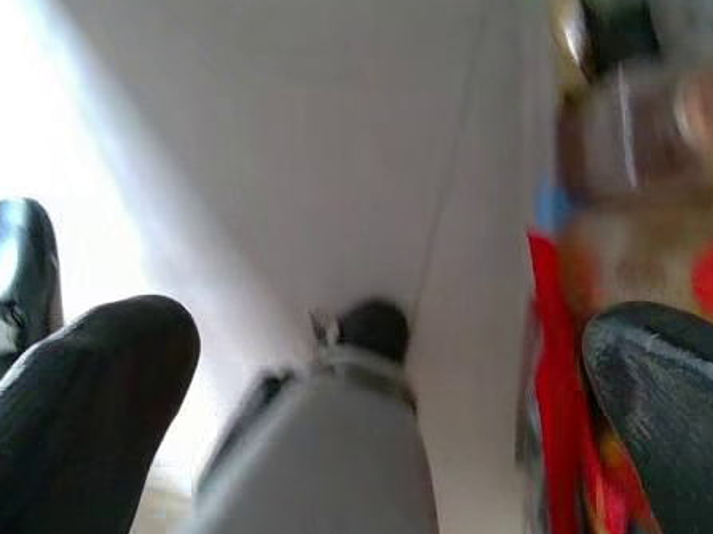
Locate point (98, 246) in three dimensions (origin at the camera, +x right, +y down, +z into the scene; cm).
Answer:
(-26.2, -2.1, 64.8)

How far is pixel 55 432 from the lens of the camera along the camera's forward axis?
0.209ft

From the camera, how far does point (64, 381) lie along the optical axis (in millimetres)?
68

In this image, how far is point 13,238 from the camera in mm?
634

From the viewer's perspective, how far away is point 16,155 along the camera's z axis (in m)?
0.650

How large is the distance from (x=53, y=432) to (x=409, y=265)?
1.880 feet

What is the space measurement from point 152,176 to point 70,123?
0.332ft

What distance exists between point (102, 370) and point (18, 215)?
2.155 ft

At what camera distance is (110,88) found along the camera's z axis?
639 mm

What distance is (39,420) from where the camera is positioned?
64mm

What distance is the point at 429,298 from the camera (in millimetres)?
631

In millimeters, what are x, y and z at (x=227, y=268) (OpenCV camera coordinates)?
(-129, 2, 640)

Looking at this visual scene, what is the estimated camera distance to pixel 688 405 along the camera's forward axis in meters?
0.077

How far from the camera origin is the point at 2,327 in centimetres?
60.4

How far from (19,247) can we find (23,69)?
0.183m

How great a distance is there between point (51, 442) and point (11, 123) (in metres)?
0.689

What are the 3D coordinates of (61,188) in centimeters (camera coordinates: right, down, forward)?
(-30.1, -8.0, 64.8)
